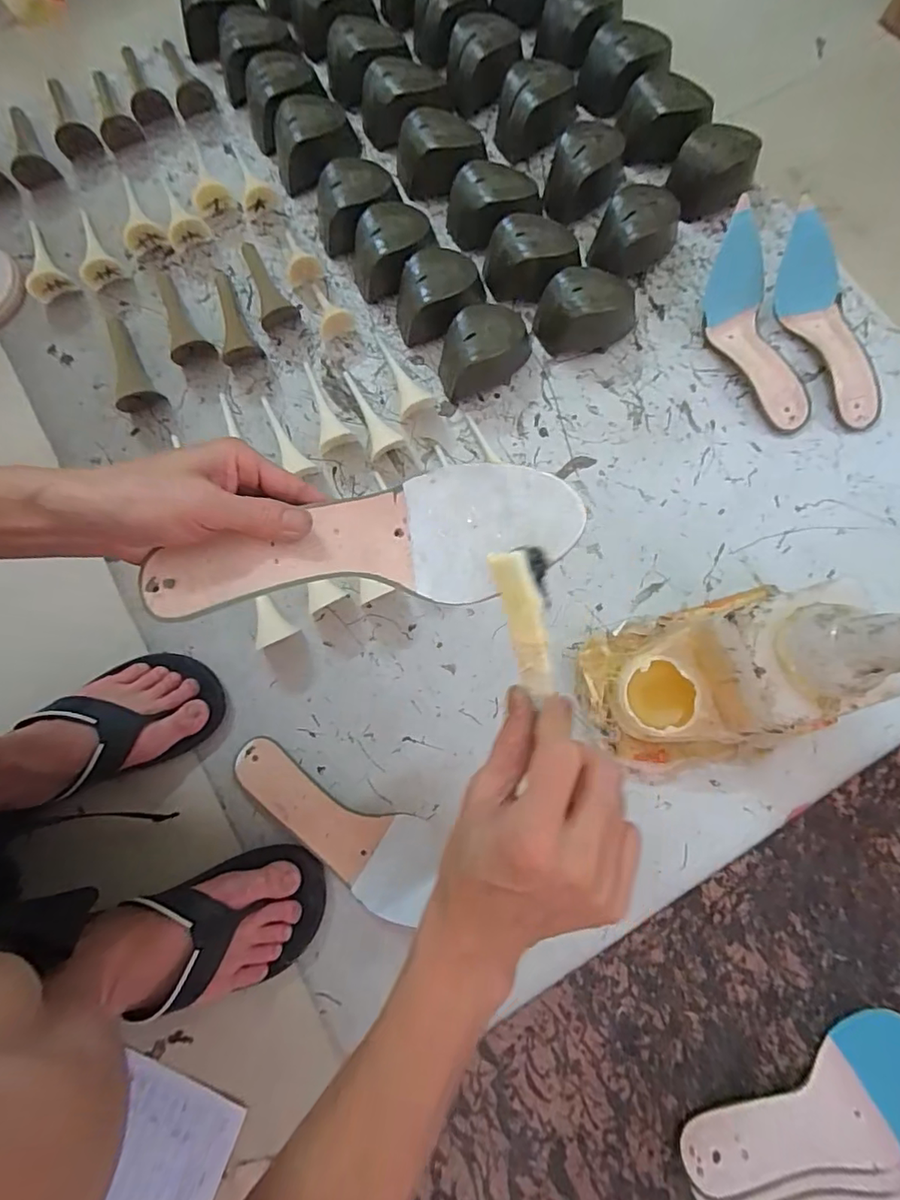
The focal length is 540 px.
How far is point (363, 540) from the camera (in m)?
0.30
